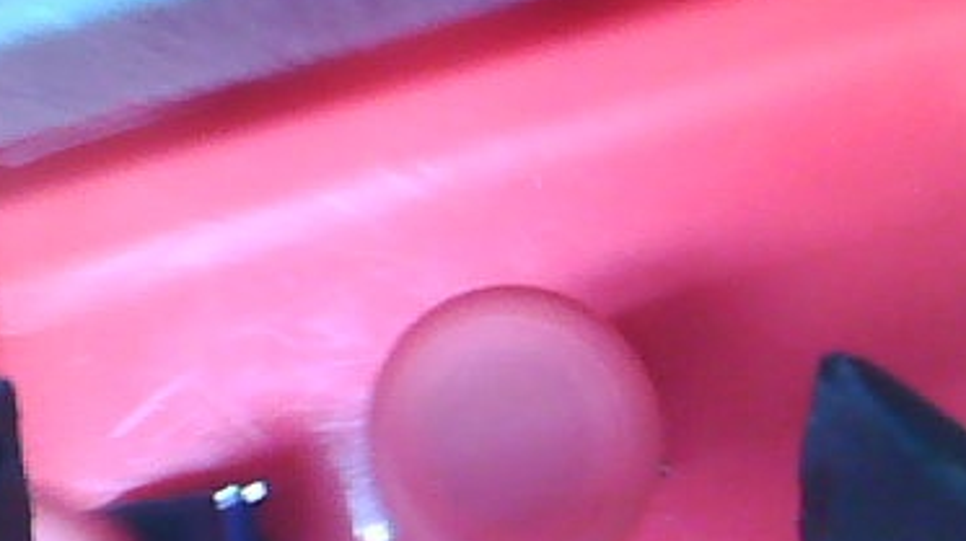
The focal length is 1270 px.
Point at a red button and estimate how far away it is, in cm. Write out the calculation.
Pixel: (516, 428)
Opposite edges: (366, 438), (664, 438)
Apparent size = 664 - 366 = 298 px
Actual size: about 3.8 cm
Distance from the camera = focal length * actual size / apparent size = 1270 * 3.8 / 298 = 16.2 cm
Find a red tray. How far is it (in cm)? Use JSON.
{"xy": [887, 148], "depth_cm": 23.9}
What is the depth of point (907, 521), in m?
0.094
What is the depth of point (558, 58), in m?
0.250
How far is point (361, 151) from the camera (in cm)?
25.2
